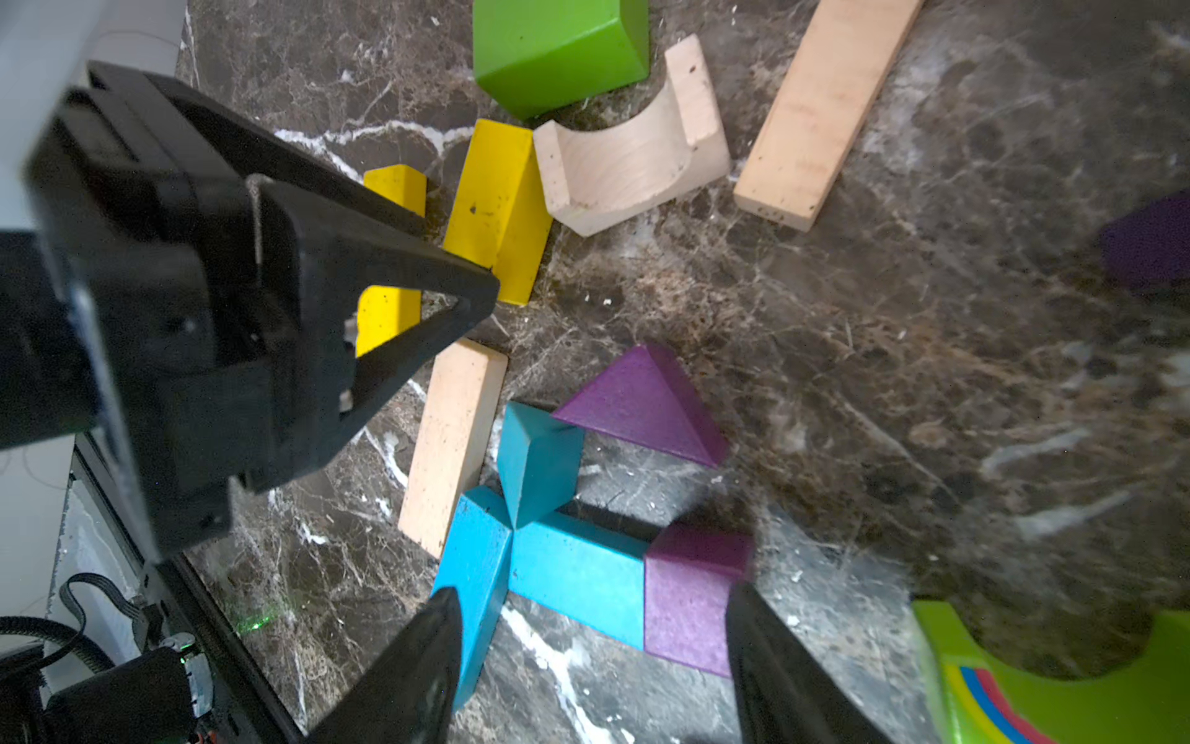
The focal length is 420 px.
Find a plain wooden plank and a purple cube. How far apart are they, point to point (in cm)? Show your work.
Plain wooden plank: pixel (857, 32), depth ≈ 11.6 cm
Purple cube: pixel (696, 564), depth ≈ 12.1 cm
Offset across the image ≈ 14.7 cm
Depth offset = 12.1 - 11.6 = 0.5 cm
Distance = √(offset across the image² + depth offset²) = √(14.7² + 0.5²) = 14.7 cm
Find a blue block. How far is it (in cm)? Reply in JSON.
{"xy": [576, 564], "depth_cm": 15.4}
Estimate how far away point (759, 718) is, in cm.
8.0
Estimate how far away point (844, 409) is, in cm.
13.0
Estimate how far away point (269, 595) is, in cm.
27.2
